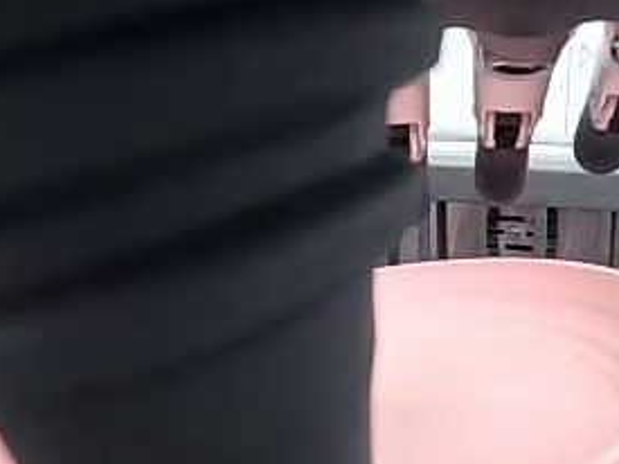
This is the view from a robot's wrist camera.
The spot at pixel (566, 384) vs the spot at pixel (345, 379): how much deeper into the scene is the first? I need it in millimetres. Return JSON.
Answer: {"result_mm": 151}
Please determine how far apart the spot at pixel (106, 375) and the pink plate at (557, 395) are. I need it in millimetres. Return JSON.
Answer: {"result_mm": 190}
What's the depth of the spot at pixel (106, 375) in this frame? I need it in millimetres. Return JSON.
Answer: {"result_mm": 53}
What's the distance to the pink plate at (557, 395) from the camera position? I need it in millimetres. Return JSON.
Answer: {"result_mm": 213}
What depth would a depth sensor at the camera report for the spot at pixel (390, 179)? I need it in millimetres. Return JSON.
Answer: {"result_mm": 60}
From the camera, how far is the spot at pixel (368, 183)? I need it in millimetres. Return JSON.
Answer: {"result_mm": 59}
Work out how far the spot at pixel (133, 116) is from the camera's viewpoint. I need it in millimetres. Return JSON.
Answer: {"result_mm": 48}
